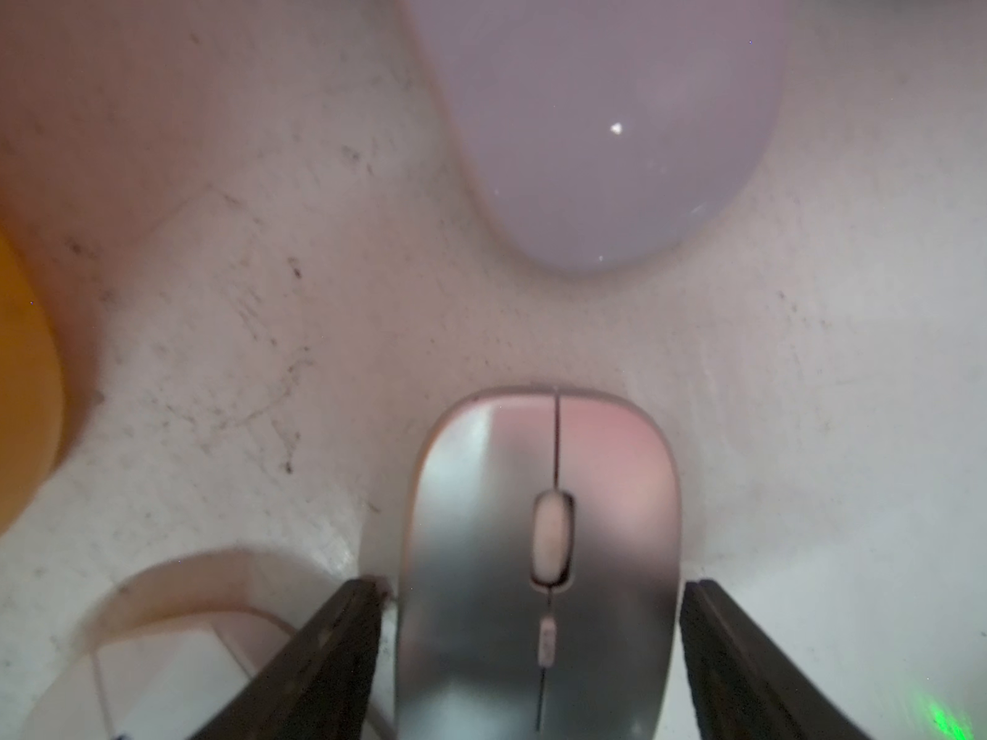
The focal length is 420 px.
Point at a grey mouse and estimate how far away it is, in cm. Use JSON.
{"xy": [543, 525], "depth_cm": 8.7}
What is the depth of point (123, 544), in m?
0.093
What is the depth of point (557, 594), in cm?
8.8
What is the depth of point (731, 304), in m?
0.092
